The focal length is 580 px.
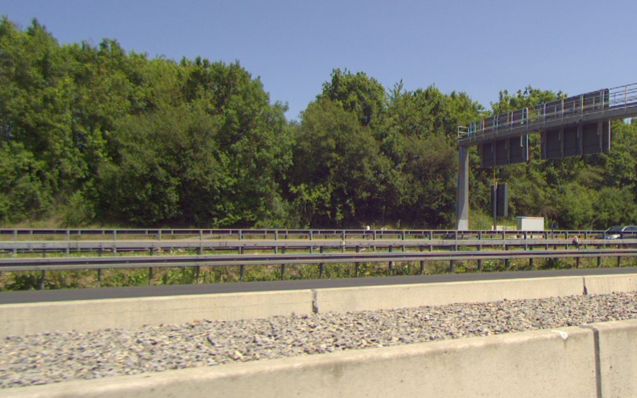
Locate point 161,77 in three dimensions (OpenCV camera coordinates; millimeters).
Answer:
(-10622, -8007, 42110)

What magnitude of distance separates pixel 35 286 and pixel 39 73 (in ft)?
89.6

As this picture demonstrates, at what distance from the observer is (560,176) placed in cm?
5661

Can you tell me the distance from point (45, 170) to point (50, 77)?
614cm

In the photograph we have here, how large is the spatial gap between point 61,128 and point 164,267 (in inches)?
877

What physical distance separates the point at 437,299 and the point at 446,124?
4618 centimetres

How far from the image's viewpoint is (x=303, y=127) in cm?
4285

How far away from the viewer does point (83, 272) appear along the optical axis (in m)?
18.7

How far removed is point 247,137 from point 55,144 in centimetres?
1158

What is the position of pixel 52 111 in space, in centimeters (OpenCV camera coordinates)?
(-1553, -494, 3708)

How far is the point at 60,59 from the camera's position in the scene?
39.7 metres

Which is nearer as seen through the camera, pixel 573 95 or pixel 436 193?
pixel 573 95

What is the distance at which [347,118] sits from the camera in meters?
42.4

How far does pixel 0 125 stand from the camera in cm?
4156

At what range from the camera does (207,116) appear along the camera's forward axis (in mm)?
39092

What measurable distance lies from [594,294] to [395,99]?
44874 millimetres

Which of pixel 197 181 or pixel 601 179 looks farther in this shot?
pixel 601 179

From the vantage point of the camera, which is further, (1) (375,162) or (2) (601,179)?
(2) (601,179)

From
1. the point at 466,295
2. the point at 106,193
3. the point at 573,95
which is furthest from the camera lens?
the point at 106,193

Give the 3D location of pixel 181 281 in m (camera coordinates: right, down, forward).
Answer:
(-3.64, 2.13, 16.37)

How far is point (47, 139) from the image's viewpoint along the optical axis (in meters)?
37.1

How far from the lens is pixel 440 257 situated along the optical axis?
23.8m

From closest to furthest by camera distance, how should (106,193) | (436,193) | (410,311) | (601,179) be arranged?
(410,311) < (106,193) < (436,193) < (601,179)
